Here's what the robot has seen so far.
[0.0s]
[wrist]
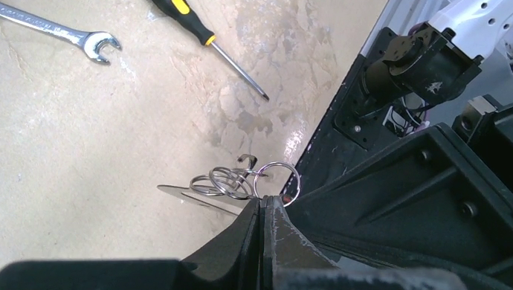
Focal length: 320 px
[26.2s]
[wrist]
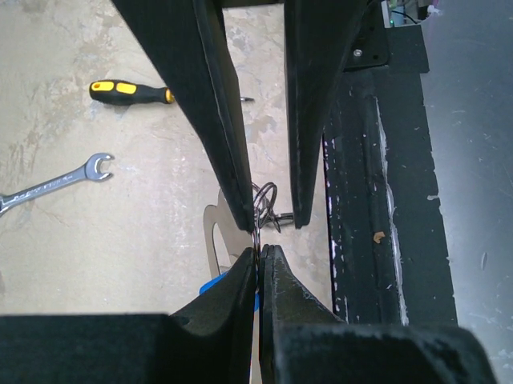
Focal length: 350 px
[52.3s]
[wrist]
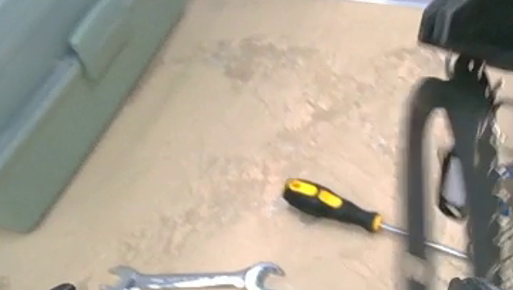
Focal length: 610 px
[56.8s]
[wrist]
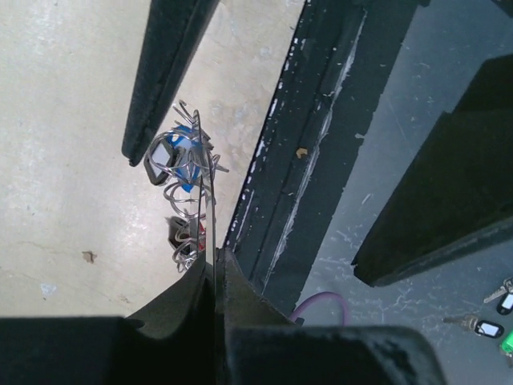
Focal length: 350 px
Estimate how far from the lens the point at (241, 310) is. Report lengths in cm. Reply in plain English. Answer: It's about 8.1 centimeters away.
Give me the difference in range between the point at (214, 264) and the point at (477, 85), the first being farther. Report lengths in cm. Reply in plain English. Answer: 2.1 centimeters, approximately.
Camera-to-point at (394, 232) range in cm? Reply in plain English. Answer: Roughly 9.5 centimeters.
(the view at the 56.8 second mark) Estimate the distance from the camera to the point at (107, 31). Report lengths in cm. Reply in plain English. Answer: It's about 32.4 centimeters away.
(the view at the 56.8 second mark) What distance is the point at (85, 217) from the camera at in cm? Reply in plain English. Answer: About 36.5 centimeters.
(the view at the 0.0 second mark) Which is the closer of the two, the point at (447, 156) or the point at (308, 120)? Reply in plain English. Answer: The point at (447, 156), I think.
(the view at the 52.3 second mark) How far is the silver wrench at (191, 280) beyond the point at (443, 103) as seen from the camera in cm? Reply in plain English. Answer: 35.1 centimeters.
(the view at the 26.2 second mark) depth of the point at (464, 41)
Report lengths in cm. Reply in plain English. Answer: It's about 37.4 centimeters away.
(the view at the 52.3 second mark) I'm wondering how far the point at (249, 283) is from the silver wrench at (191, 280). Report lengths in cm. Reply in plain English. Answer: Roughly 5.8 centimeters.
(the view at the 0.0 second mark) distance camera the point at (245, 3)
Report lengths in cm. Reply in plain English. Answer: Somewhere near 43.3 centimeters.
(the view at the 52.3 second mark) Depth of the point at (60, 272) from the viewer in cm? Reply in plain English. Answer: 61.1 centimeters.
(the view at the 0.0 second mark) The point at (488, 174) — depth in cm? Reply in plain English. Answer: Roughly 11.8 centimeters from the viewpoint.
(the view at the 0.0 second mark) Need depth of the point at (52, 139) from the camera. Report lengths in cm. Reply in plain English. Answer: It's about 33.8 centimeters away.
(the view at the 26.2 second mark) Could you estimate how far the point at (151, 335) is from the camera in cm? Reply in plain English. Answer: Its depth is about 3.3 centimeters.
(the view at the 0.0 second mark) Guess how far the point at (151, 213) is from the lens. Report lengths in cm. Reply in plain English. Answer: It's 35.5 centimeters away.
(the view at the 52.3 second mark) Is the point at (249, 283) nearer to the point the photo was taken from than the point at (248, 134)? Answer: yes
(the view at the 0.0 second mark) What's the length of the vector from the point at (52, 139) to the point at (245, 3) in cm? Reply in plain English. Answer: Close to 28.3 centimeters.
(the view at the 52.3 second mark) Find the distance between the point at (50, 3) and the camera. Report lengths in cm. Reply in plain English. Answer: Close to 62.5 centimeters.
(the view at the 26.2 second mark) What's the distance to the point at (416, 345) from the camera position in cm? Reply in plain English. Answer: Roughly 3.1 centimeters from the viewpoint.
